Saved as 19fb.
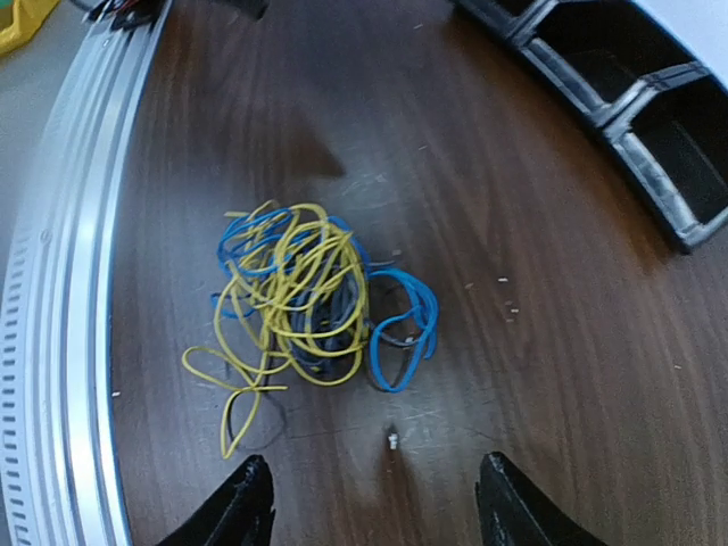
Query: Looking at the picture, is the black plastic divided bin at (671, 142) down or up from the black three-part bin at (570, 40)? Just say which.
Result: down
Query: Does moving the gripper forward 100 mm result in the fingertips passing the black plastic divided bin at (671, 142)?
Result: no
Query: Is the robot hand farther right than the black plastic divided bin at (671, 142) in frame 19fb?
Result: no
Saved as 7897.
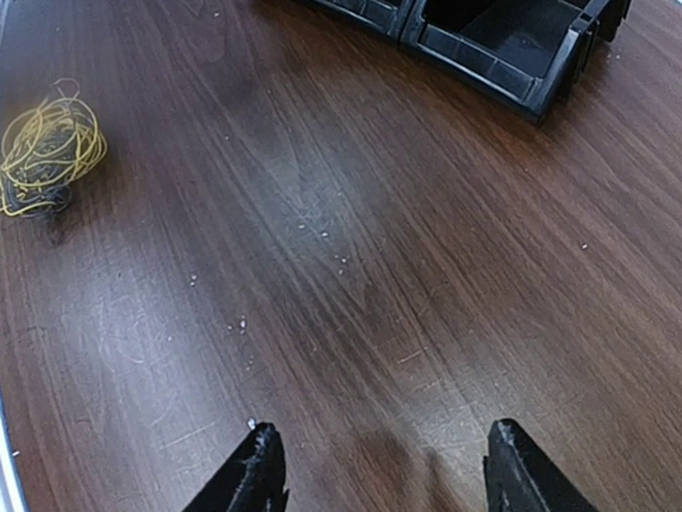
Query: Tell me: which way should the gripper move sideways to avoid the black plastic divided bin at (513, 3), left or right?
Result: left
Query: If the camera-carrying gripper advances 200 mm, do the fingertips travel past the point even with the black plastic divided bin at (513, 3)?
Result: no
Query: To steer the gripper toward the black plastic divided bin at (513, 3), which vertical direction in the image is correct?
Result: up
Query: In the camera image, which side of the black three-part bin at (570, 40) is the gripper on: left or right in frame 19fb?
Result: left
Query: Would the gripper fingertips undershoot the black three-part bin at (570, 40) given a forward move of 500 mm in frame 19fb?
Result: no
